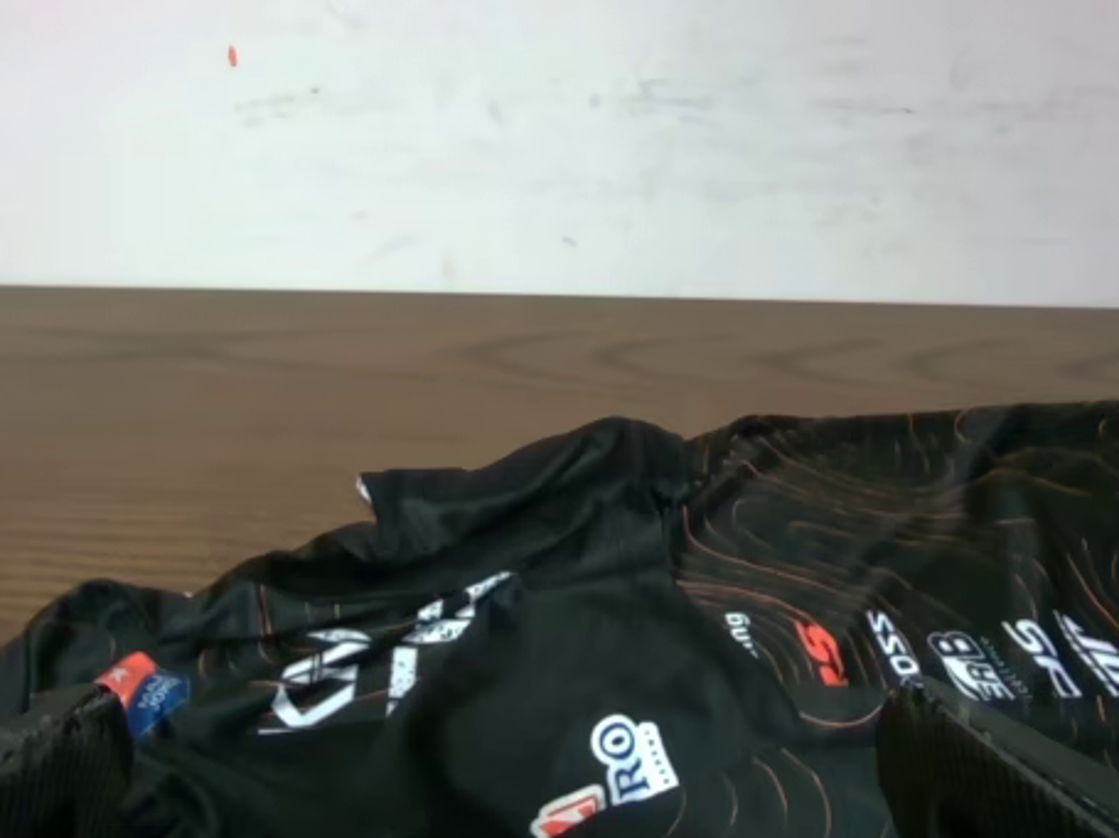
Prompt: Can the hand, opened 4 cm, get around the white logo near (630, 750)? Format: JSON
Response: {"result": true}

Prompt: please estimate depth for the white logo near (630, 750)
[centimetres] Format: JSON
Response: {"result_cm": 27.7}

